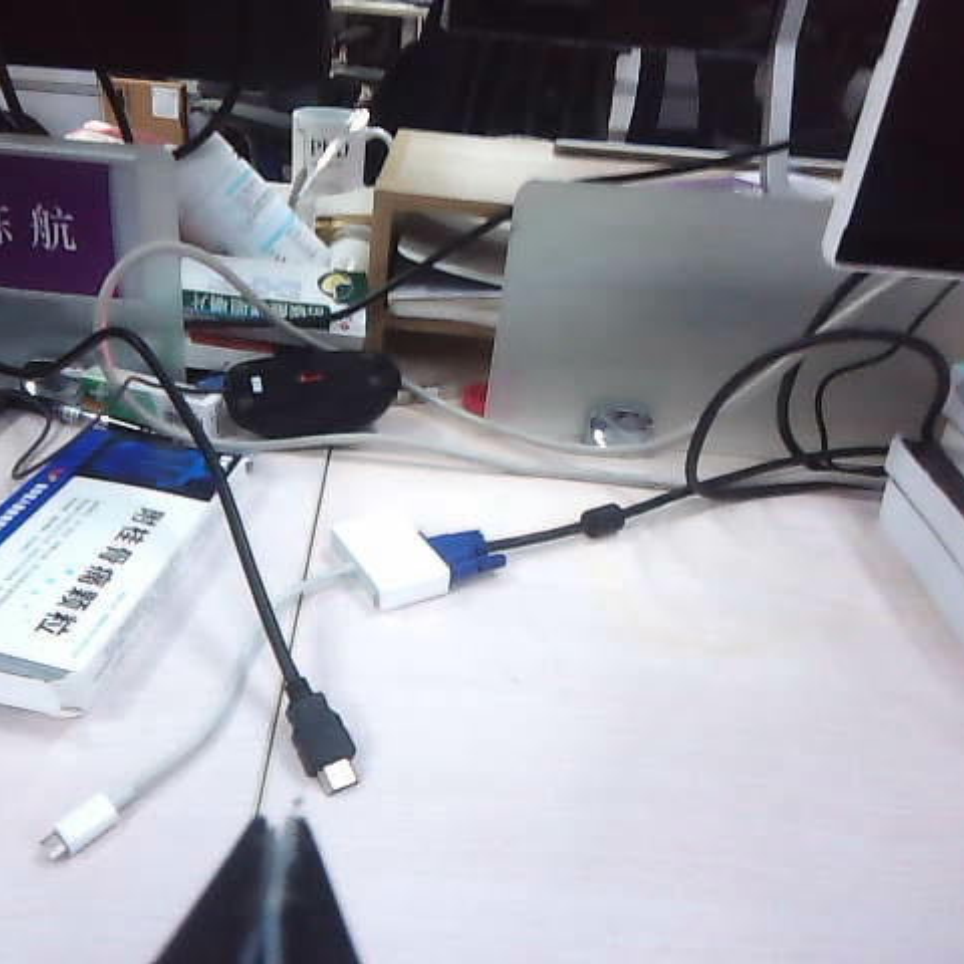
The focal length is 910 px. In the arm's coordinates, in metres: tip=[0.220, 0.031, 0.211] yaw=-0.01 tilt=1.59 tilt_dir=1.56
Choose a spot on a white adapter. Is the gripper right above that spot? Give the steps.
White adapter: pixel (390, 565)
Spot straight below the gripper: below the picture
Error right in the picture: about 0.024 m
Error up in the picture: about 0.303 m
Picture right, in the arm's axes = (cos(yaw), sin(yaw)) = (cos(-0.01), sin(-0.01)) = (1.000, -0.010)
Picture up, in the arm's axes = (-sin(yaw), cos(yaw)) = (0.010, 1.000)
Move = error right * picture right + error up * picture up = 0.024 * (1.000, -0.010) + 0.303 * (0.010, 1.000) = (0.027, 0.303) m
Goal = tip + move = (0.220, 0.031) + (0.027, 0.303) = (0.247, 0.334) m
Length of the move = sqrt(0.027^2 + 0.303^2) = 0.304 m
Lined up (within 0.02 m)? 0.304 >= 0.02, so no
